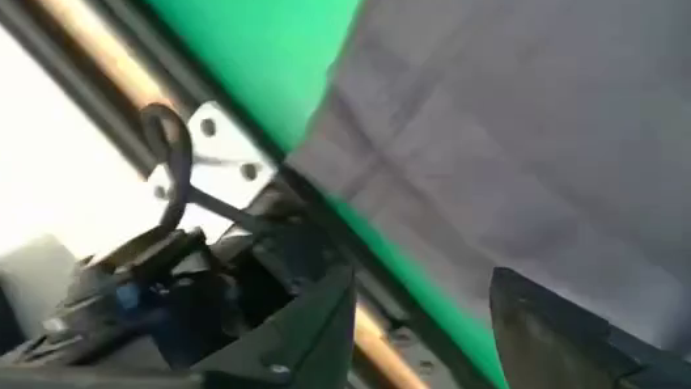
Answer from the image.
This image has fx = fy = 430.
> The point at x=271, y=337 or the point at x=380, y=296, which one's closer?
That's the point at x=271, y=337.
> The point at x=241, y=211 further away than the point at x=615, y=186?
Yes
> Which of the two, the point at x=538, y=113 or the point at x=248, y=88, is further from the camera?
That's the point at x=248, y=88.
> Tell me the distance from the viewpoint to the point at x=372, y=283.
Depth: 0.209 metres.
